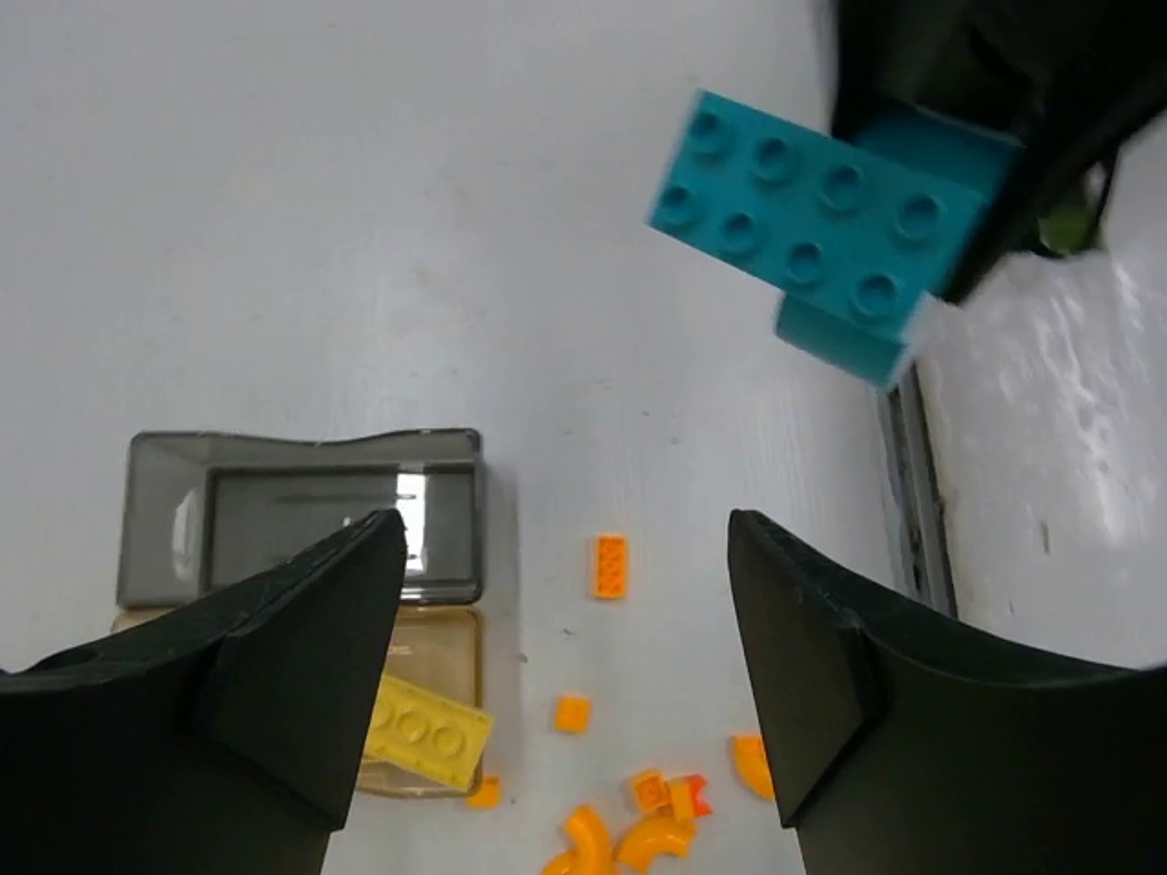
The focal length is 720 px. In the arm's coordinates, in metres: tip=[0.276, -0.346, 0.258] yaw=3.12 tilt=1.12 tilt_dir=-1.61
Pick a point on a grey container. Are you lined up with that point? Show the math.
Grey container: at (221, 505)
Spot straight below the gripper: (562, 581)
Offset right in the image ≈ -0.183 m
Offset up in the image ≈ 0.040 m
Image right, in the arm's axes = (cos(yaw), sin(yaw)) = (cos(3.12), sin(3.12)) = (-1.000, 0.022)
Image up, in the arm's axes = (-sin(yaw), cos(yaw)) = (-0.022, -1.000)
Move = offset right * image right + offset up * image up = -0.183 * (-1.000, 0.022) + 0.040 * (-0.022, -1.000) = (0.182, -0.044) m
New position = tip + move = (0.276, -0.346) + (0.182, -0.044) = (0.458, -0.390) m
Length of the move = sqrt(0.182^2 + (-0.044)^2) = 0.187 m
Lined up (within 0.02 m)? 0.187 >= 0.02, so no
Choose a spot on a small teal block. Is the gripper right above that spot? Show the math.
Small teal block: at (841, 226)
Spot straight below the gripper: (562, 581)
Offset right in the image ≈ 0.058 m
Offset up in the image ≈ 0.060 m
Image right, in the arm's axes = (cos(yaw), sin(yaw)) = (cos(3.12), sin(3.12)) = (-1.000, 0.022)
Image up, in the arm's axes = (-sin(yaw), cos(yaw)) = (-0.022, -1.000)
Move = offset right * image right + offset up * image up = 0.058 * (-1.000, 0.022) + 0.060 * (-0.022, -1.000) = (-0.059, -0.059) m
New position = tip + move = (0.276, -0.346) + (-0.059, -0.059) = (0.217, -0.405) m
Length of the move = sqrt((-0.059)^2 + (-0.059)^2) = 0.083 m
Lined up (within 0.02 m)? 0.083 >= 0.02, so no
